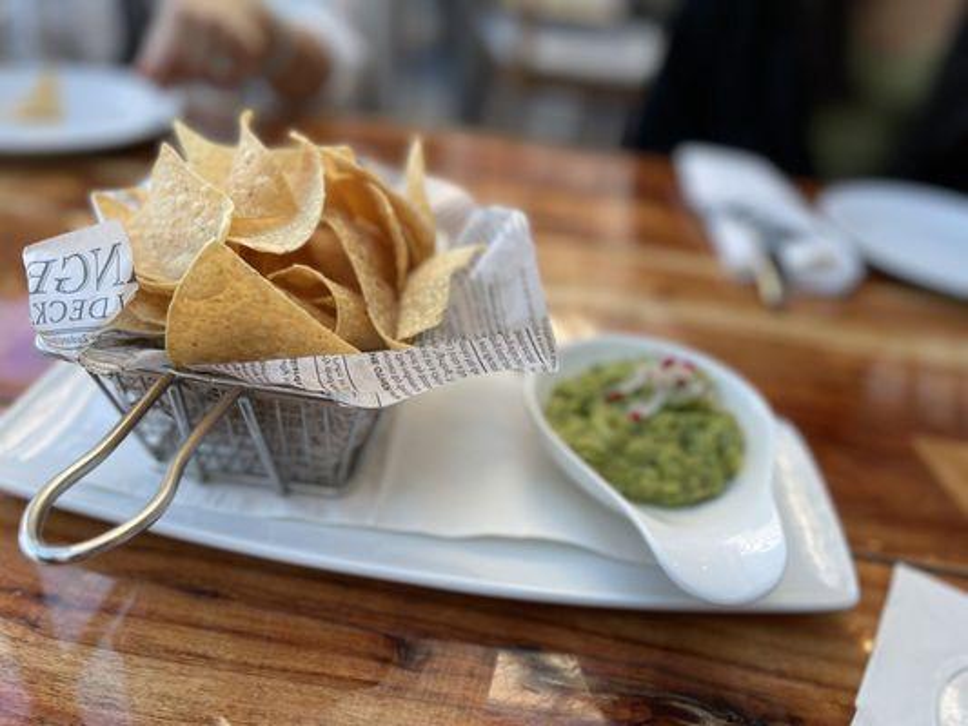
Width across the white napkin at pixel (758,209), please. 7.6 cm
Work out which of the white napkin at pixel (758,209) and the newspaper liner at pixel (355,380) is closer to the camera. the newspaper liner
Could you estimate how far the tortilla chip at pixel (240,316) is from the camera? 39.6 cm
